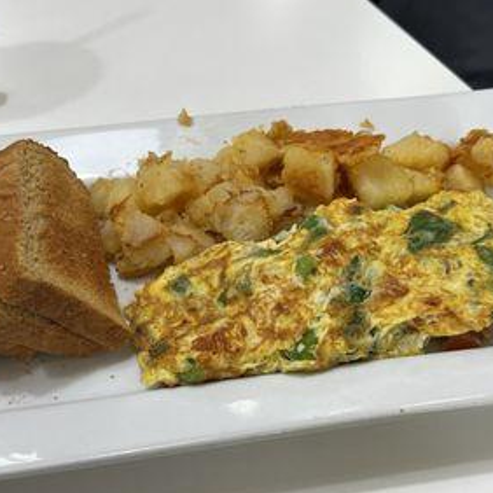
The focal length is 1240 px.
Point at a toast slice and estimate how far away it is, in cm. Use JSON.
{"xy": [49, 245], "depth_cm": 51.3}
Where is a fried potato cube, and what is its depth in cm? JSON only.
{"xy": [390, 182], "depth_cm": 56.5}
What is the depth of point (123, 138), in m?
0.611
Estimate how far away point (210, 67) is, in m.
0.731
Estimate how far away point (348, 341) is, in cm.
49.3
